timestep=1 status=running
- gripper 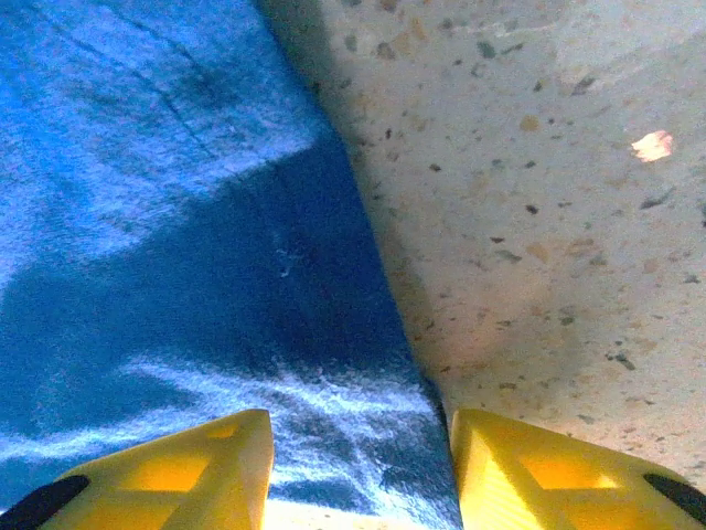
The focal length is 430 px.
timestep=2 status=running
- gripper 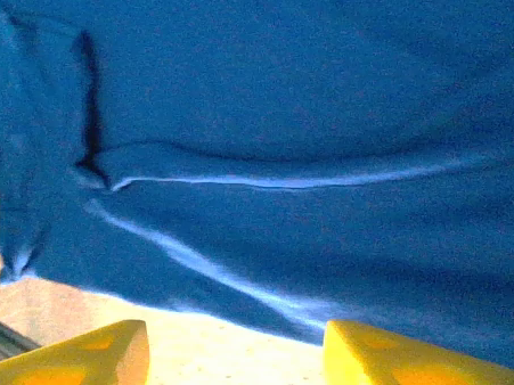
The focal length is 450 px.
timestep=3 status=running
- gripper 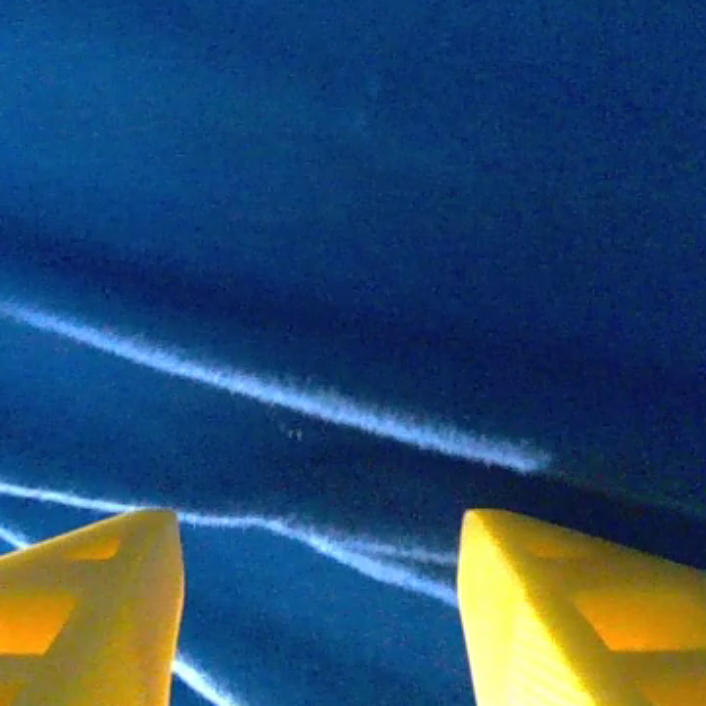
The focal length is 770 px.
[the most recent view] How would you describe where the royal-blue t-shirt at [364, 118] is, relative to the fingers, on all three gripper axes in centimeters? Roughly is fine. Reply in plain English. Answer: 1 centimetre to the right, 5 centimetres up and 2 centimetres forward from the fingertips.
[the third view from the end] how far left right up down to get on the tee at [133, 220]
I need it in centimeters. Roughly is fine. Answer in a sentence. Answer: Shift it 4 centimetres to the left and 5 centimetres up.
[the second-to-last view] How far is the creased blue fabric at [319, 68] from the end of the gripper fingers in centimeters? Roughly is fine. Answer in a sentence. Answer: The fingertips are 13 centimetres from the creased blue fabric at [319, 68].
